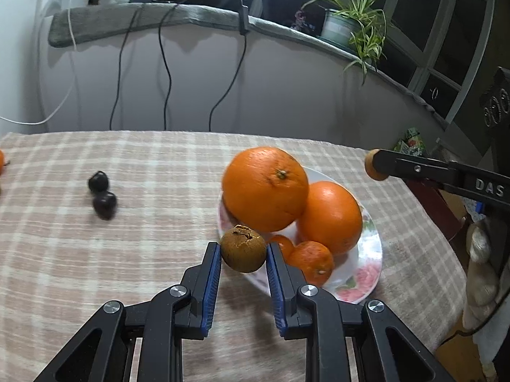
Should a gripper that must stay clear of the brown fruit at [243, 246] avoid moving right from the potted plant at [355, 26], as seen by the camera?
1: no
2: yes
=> 1
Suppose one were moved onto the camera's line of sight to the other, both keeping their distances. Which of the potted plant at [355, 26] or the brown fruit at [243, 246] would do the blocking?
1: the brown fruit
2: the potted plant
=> 1
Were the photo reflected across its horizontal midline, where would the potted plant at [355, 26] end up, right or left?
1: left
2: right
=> 2
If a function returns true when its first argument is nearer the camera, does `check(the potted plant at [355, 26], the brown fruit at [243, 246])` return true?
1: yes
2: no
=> 2
